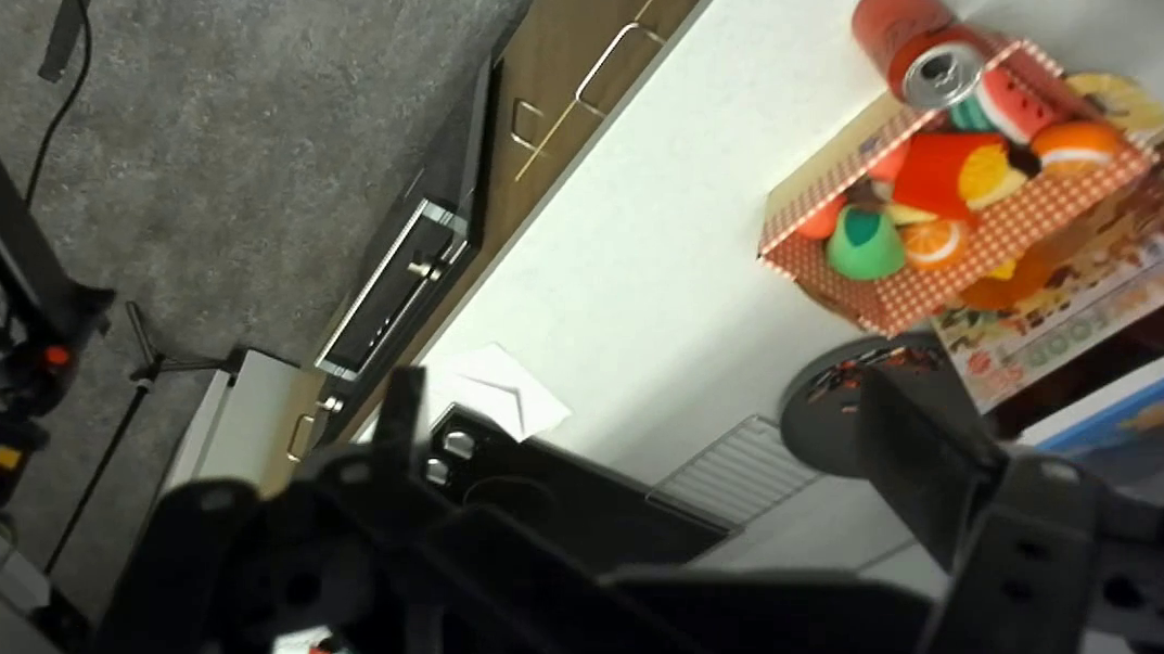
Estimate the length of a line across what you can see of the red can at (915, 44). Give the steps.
Physical size ≈ 7.0 cm
Edges: (883, 76), (951, 10)
Size in pixels = √((951 - 883)² + (76 - 10)²) = 95 px
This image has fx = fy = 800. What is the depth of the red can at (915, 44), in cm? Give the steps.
Distance = focal length × physical size / size in pixels = 800 × 7.0 / 95 = 58.9 cm
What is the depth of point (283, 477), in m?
1.683
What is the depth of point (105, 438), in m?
2.980
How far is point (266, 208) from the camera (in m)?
2.174
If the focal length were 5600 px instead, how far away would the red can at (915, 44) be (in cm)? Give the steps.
Distance = focal length × physical size / size in pixels = 5600 × 7.0 / 95 = 412.6 cm
